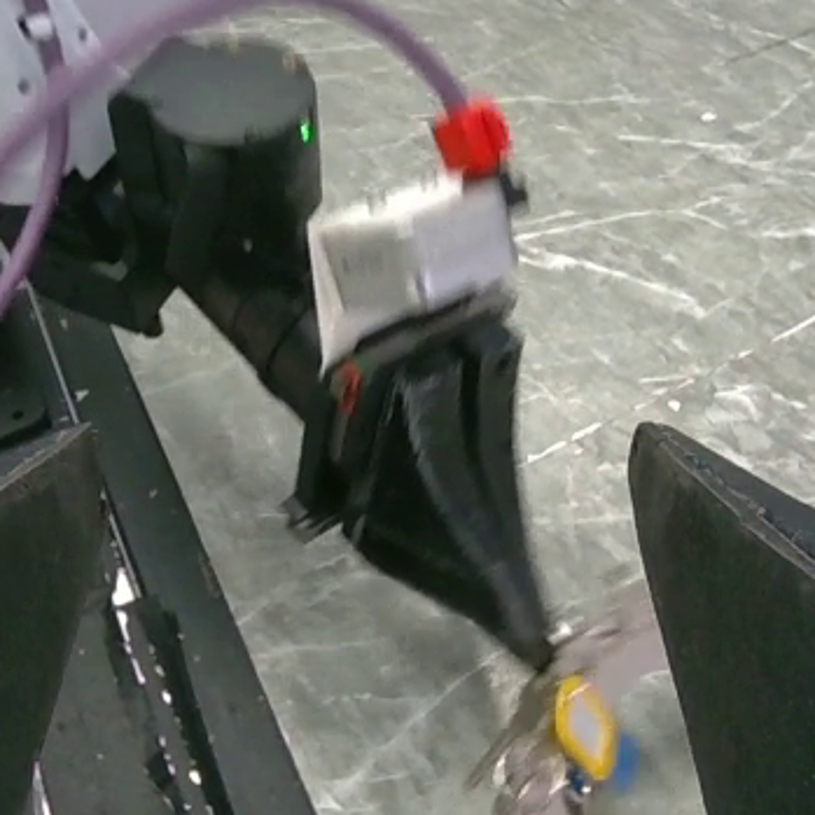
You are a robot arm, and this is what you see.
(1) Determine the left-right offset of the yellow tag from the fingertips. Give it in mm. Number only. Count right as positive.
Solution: +70
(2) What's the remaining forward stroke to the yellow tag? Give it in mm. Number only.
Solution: 20
